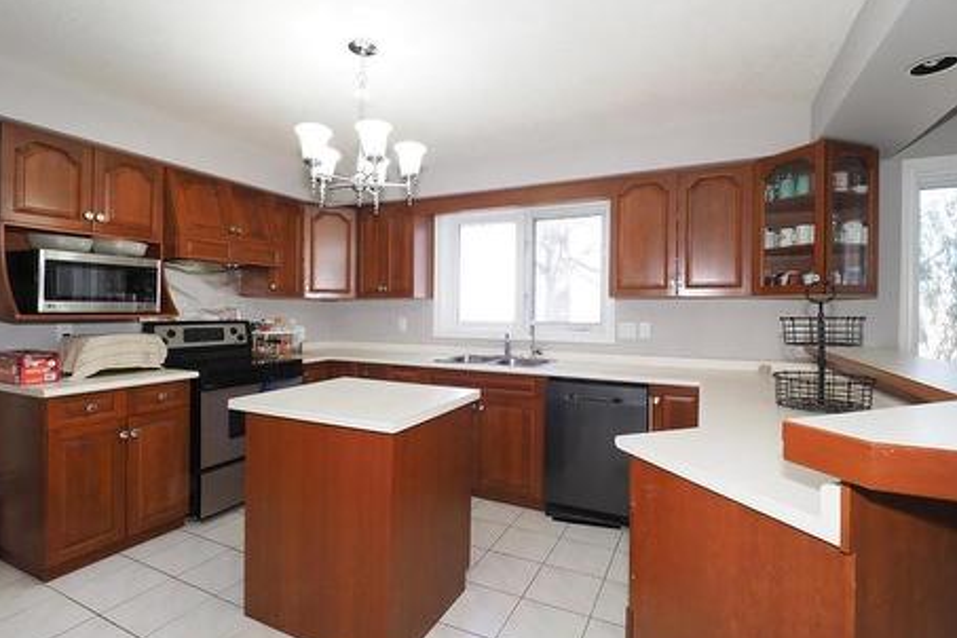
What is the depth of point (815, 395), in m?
1.676
